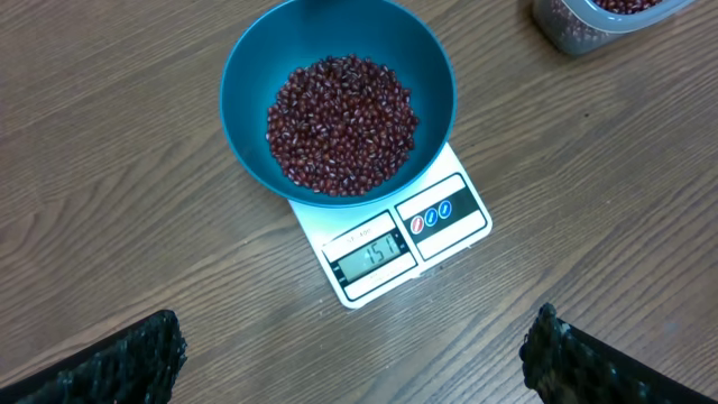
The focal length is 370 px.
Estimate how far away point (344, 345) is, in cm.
31.8
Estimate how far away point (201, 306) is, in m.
0.325
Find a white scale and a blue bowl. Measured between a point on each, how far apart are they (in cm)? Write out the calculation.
White scale: pixel (383, 240), depth ≈ 32.1 cm
Blue bowl: pixel (310, 29), depth ≈ 30.0 cm
Gap across the image ≈ 18.7 cm
Depth gap = 32.1 − 30.0 = 2.1 cm
Total distance = √(gap across the image² + depth gap²) = √(18.7² + 2.1²) = 18.8 cm
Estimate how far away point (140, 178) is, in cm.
35.0
